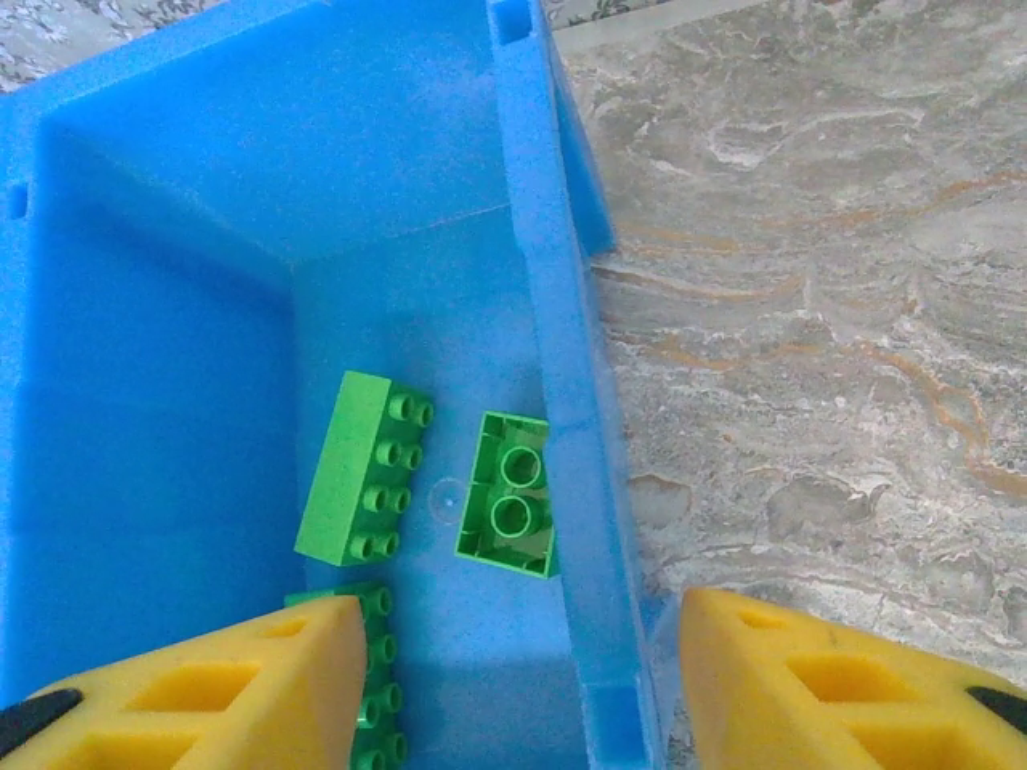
Operator: Can u tell how long the green brick located at x=358, y=498 is
Roughly is fine.
Robot: roughly 63 mm
